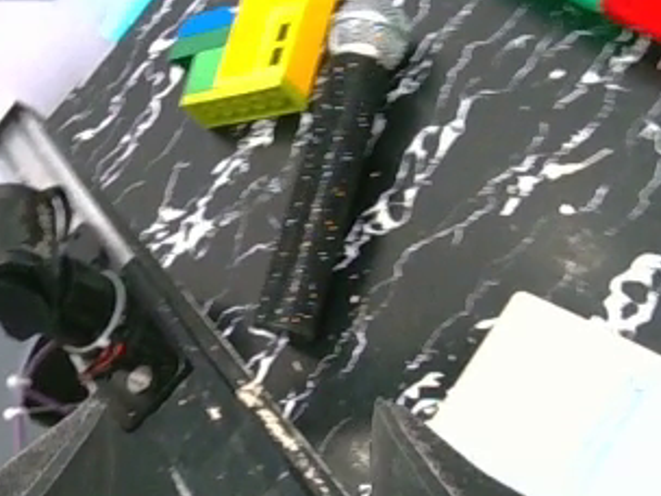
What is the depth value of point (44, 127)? 81 centimeters
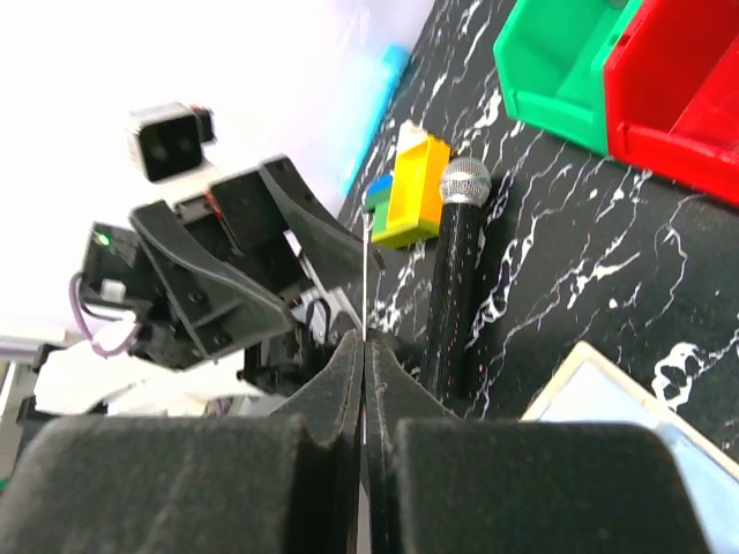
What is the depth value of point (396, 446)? 4 centimeters
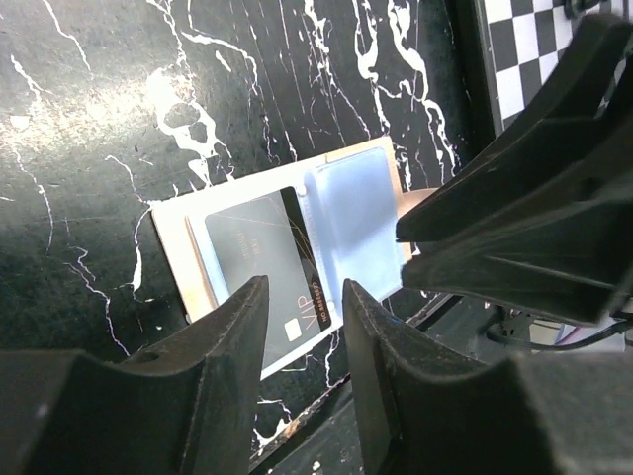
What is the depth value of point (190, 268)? 18 centimeters
